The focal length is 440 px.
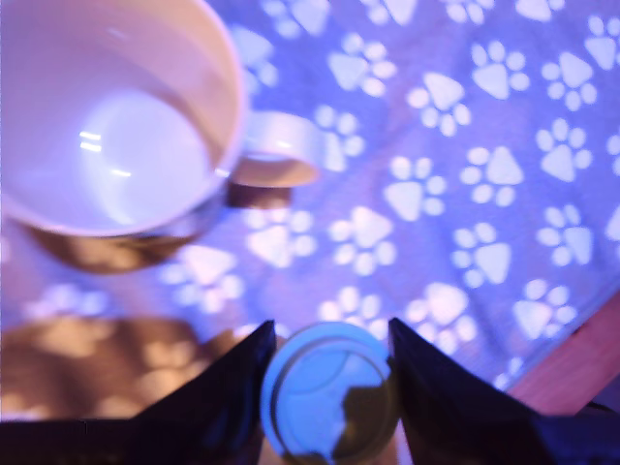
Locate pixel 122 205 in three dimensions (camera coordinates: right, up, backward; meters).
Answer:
(-0.083, 0.013, -0.191)

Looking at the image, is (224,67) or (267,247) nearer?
(224,67)

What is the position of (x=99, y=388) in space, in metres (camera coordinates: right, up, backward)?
(-0.090, -0.064, -0.185)

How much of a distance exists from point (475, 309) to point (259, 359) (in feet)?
0.470

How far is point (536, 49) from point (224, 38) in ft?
0.610

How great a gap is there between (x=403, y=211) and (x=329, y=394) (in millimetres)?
128

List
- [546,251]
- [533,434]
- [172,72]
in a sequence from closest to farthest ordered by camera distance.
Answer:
[533,434] → [172,72] → [546,251]

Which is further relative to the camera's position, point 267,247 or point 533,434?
point 267,247

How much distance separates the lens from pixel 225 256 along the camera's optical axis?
7.85 inches

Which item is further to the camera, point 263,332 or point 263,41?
point 263,41

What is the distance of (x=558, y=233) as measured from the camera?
0.225 m

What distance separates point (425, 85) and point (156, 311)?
0.169 metres

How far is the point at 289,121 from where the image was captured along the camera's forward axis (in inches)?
5.63

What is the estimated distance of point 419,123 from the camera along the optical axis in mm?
220

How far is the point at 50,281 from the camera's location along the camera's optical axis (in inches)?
7.35

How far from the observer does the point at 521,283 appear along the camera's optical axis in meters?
0.219

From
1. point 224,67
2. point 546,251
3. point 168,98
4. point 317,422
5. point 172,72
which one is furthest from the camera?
point 546,251

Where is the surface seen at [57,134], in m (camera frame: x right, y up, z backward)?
(-0.097, 0.039, -0.168)

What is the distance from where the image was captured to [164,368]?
0.621ft

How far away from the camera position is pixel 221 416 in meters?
0.080

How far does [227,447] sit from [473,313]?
0.160 m

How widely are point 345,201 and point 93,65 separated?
0.386ft

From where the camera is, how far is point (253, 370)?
0.323 ft
